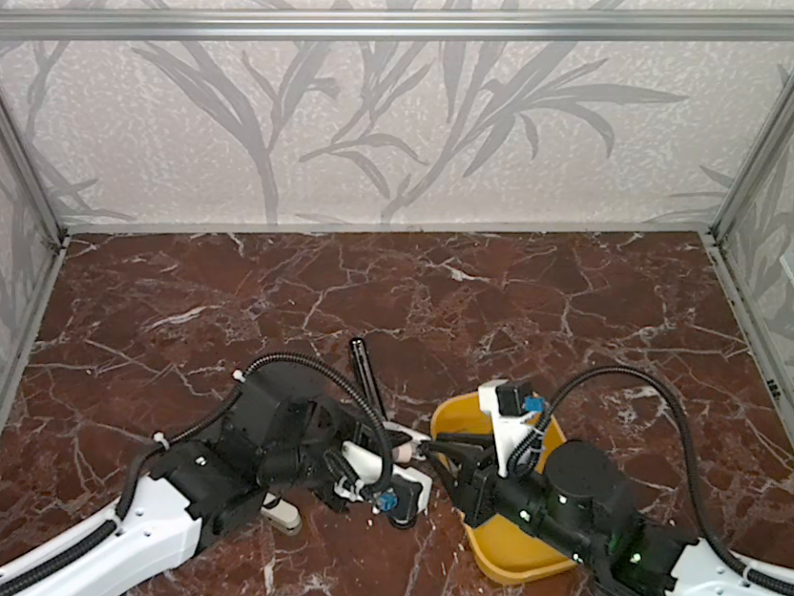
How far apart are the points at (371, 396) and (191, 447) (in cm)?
42.7
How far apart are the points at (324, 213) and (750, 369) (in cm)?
72.9
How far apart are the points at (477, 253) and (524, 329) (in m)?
0.17
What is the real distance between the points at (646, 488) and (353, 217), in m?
0.65
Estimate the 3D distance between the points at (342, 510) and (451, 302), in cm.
52.3
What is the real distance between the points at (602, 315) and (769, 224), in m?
0.33
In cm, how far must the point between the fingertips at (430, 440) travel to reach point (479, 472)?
10.8
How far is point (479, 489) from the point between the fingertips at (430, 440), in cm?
11.2
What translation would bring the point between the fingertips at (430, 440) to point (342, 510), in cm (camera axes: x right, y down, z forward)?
-9.8, 4.7, -10.0
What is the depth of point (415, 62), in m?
1.04
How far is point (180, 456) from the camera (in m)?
0.59
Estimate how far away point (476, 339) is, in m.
1.09
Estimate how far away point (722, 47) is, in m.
1.02
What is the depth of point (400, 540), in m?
0.90
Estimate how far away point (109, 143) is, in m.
1.14
